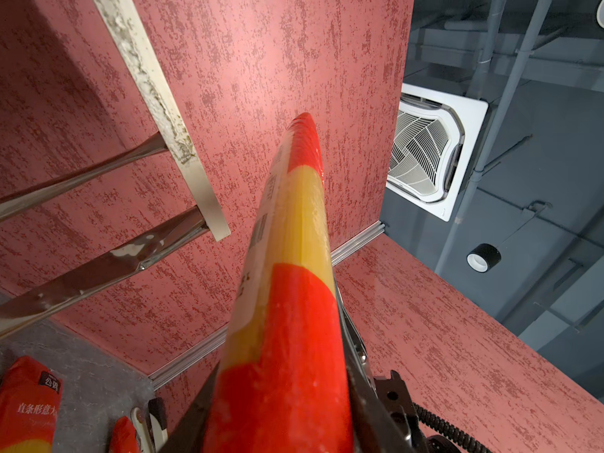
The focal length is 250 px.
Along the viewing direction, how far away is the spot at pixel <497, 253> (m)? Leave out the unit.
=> 2.05
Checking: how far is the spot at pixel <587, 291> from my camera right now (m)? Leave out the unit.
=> 1.97
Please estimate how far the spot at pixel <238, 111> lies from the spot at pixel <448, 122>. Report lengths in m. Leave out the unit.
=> 1.81
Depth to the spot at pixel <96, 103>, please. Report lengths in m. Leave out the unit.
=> 0.35
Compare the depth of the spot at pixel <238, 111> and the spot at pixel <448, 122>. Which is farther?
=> spot at pixel <448, 122>
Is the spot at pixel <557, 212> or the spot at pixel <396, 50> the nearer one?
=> spot at pixel <396, 50>
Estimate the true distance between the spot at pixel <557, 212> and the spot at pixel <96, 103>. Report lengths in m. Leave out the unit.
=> 3.11
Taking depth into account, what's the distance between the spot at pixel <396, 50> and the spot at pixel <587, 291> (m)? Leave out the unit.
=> 2.40
